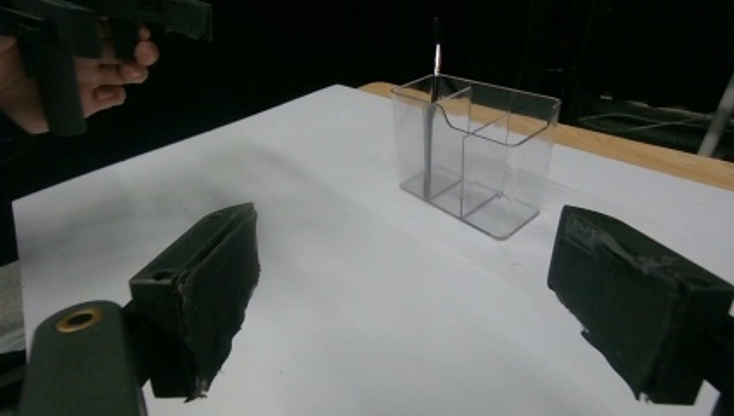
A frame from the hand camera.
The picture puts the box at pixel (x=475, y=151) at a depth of two hundred eighty-one millimetres.
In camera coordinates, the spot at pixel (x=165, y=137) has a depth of one thousand one hundred sixty-one millimetres.
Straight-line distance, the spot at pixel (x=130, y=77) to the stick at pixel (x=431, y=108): two hundred thirty-eight millimetres.
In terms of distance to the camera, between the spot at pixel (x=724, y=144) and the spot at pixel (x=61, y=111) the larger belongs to the spot at pixel (x=724, y=144).
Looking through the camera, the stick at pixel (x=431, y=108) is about two hundred ninety-eight millimetres away.
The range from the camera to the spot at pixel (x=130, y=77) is two hundred ninety-three millimetres.
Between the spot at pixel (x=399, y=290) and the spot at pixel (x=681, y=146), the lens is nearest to the spot at pixel (x=399, y=290).
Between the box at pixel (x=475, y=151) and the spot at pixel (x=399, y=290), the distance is one hundred eighteen millimetres.
